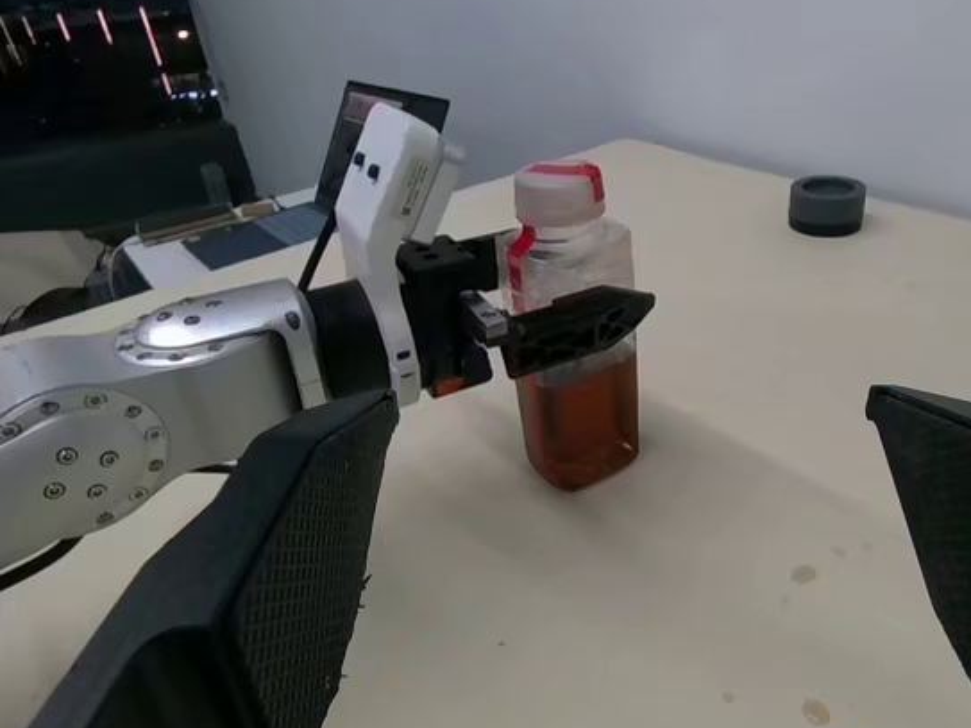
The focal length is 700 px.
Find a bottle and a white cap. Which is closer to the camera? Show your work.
Bottle: at (582, 403), depth ≈ 33.1 cm
White cap: at (558, 192), depth ≈ 28.1 cm
Compare the depths: 28.1 < 33.1
Closer: white cap
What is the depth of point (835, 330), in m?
0.47
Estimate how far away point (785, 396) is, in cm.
41.0
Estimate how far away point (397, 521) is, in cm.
34.6
